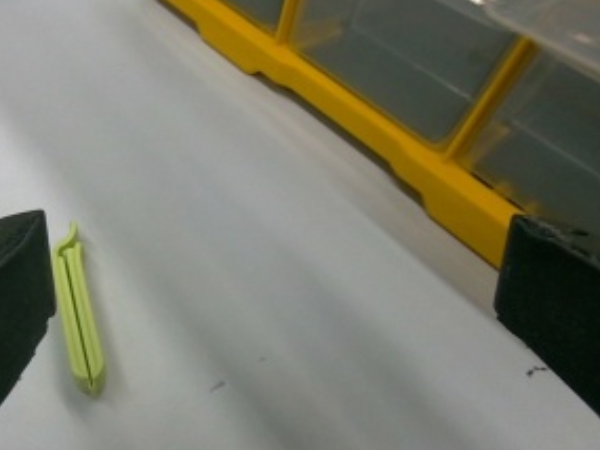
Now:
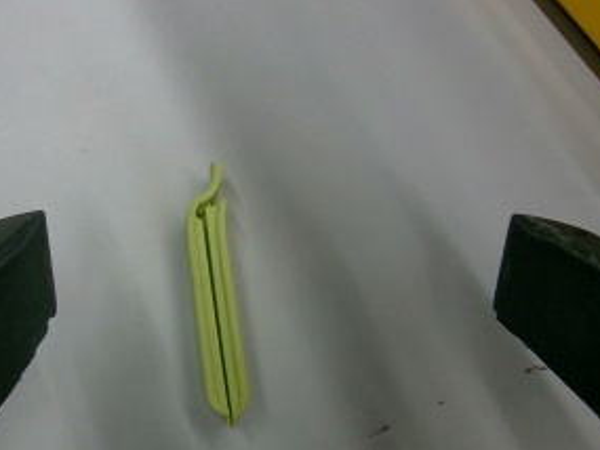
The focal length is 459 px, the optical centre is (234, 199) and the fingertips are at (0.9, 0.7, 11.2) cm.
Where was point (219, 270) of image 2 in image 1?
[77, 285]
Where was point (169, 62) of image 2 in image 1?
[40, 169]
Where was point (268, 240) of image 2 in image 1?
[119, 271]
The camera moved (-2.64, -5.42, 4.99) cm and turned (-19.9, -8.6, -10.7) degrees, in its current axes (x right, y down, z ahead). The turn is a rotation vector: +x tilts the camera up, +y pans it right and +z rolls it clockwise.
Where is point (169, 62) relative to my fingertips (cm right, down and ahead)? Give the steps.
In image 1: (40, 169)
Lens distortion: small
With the camera's turn undone = (40, 169) rotated by (19.9, 8.6, 10.7) degrees = (127, -28)
Shift in y = -28 − 62 = -90 px
Pixels from centre = -28 − 199 = -227 px
Depth = (focal length × move down − pixels from centre × move ahead) ÷ shift = (459 × (-5.42) − (-227) × 4.99) ÷ (-90) = (-2487.78 − (-1132.73)) ÷ (-90) = -1355.05 ÷ (-90) = 15.1 cm
Right of the camera = (x − centre x) × depth ÷ focal length = (169 − 234) × 15.1 ÷ 459 = -2.1 cm
Down from the camera = (y − centre y) × depth ÷ focal length = (62 − 199) × 15.1 ÷ 459 = -4.5 cm
From the fingertips = (right, down, depth) − fingertips = (-2.1, -4.5, 15.1) − (0.9, 0.7, 11.2) = (-3.0, -5.2, 3.9) cm
Between the fingers? no
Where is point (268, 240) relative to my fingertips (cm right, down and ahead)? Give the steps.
In image 1: (119, 271)
Lens distortion: small
With the camera's turn undone = (119, 271) rotated by (19.9, 8.6, 10.7) degrees = (193, 95)
Shift in y = 95 − 240 = -145 px
Pixels from centre = 95 − 199 = -104 px
Depth = (focal length × move down − pixels from centre × move ahead) ÷ shift = (459 × (-5.42) − (-104) × 4.99) ÷ (-145) = (-2487.78 − (-518.96)) ÷ (-145) = -1968.82 ÷ (-145) = 13.6 cm
Right of the camera = (x − centre x) × depth ÷ focal length = (268 − 234) × 13.6 ÷ 459 = 1.0 cm
Down from the camera = (y − centre y) × depth ÷ focal length = (240 − 199) × 13.6 ÷ 459 = 1.2 cm
From the fingertips = (right, down, depth) − fingertips = (1.0, 1.2, 13.6) − (0.9, 0.7, 11.2) = (0.1, 0.5, 2.4) cm
Between the fingers? no
